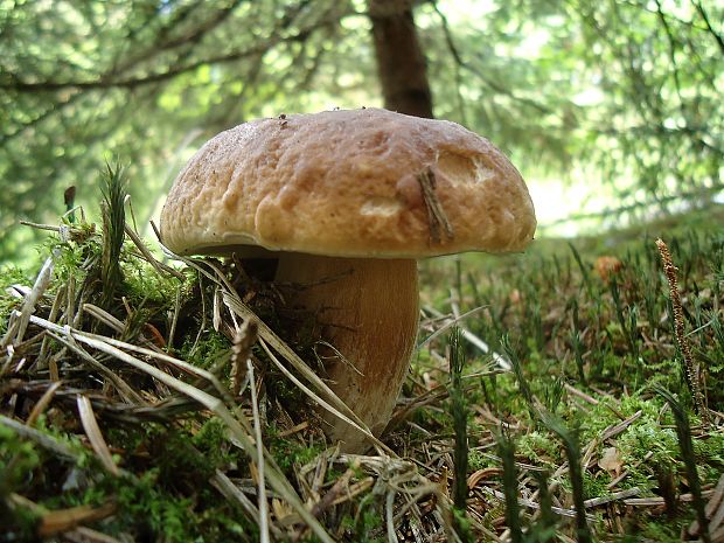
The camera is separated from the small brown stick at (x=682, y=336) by 0.216 m.
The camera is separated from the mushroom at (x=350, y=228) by 0.176 m.
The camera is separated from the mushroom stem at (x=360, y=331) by 0.222 m.
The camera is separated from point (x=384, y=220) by 0.177 m.
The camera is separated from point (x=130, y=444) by 0.164 m.
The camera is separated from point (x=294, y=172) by 0.183 m.
